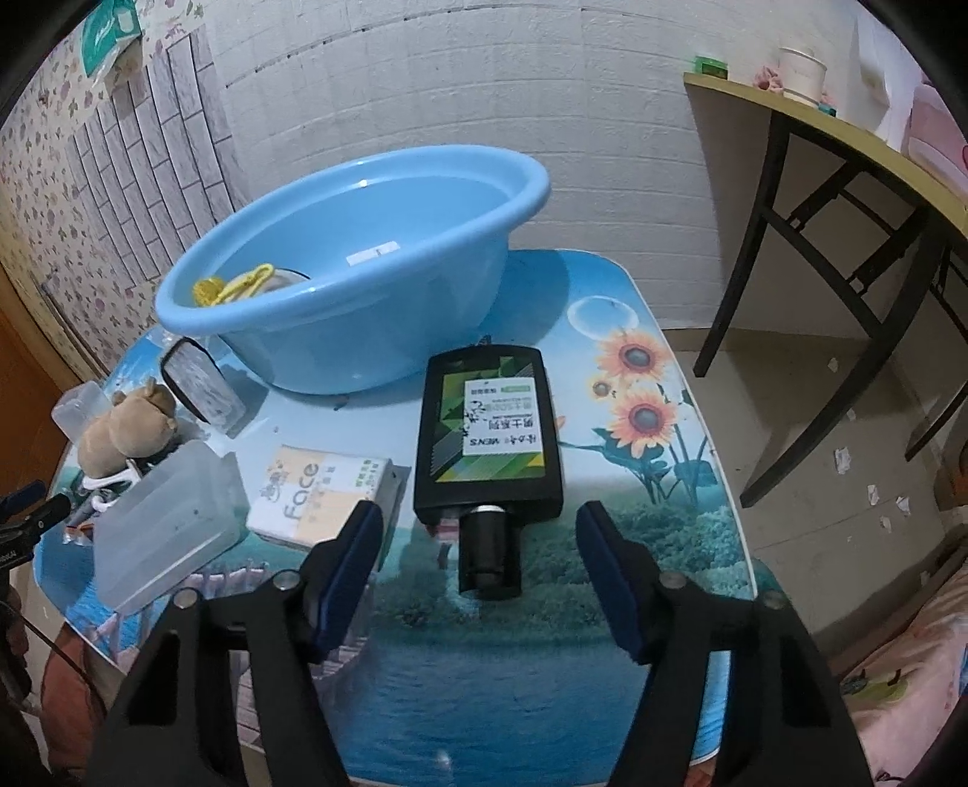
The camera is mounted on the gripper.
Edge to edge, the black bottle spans 59 mm.
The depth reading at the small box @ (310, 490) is 147 mm.
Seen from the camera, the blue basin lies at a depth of 291 mm.
